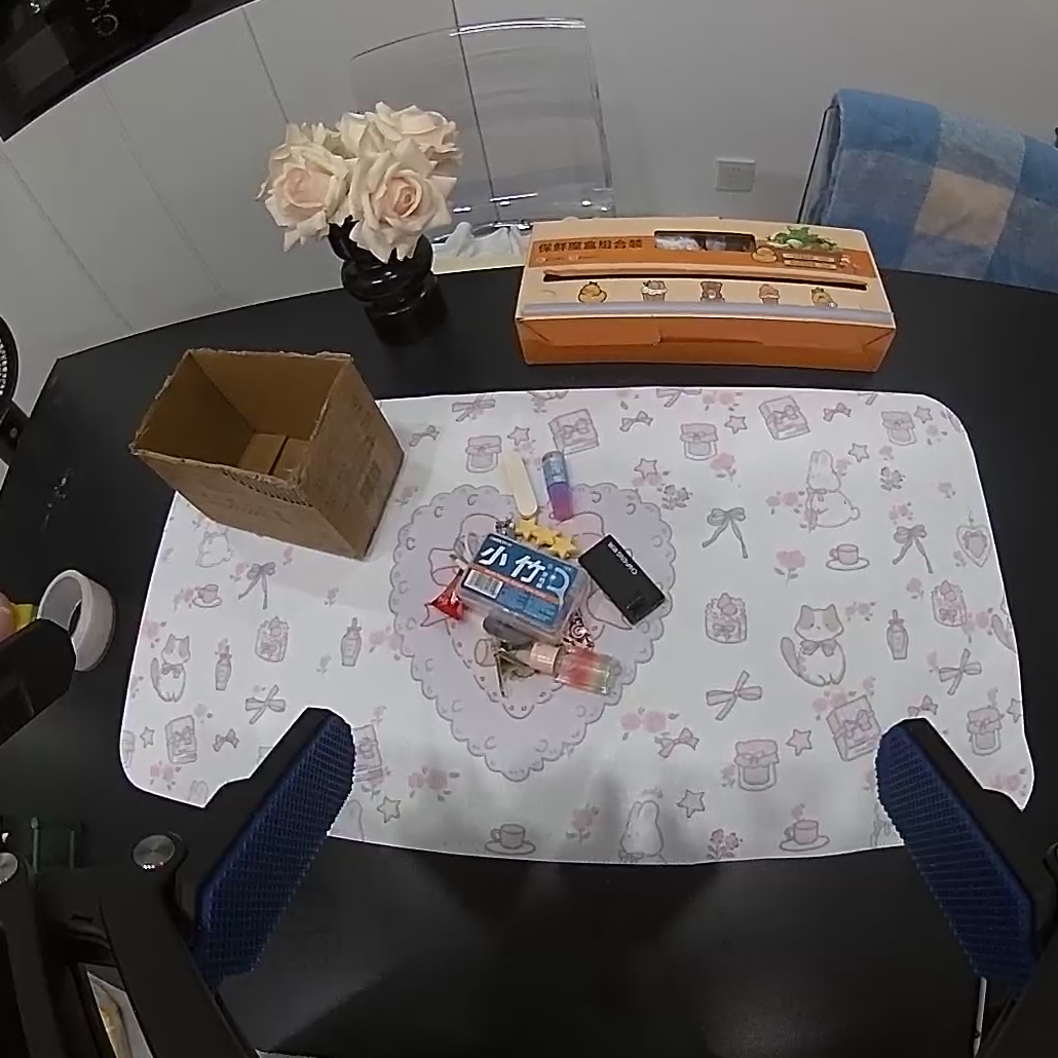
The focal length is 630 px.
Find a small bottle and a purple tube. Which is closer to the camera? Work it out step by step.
Small bottle: at (584, 669), depth ≈ 43.8 cm
Purple tube: at (556, 479), depth ≈ 50.8 cm
Compare the depths: 43.8 < 50.8
Answer: small bottle
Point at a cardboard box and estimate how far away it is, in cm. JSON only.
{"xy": [281, 446], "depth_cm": 55.5}
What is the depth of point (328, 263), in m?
1.444
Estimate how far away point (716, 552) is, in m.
0.493
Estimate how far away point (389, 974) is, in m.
0.367
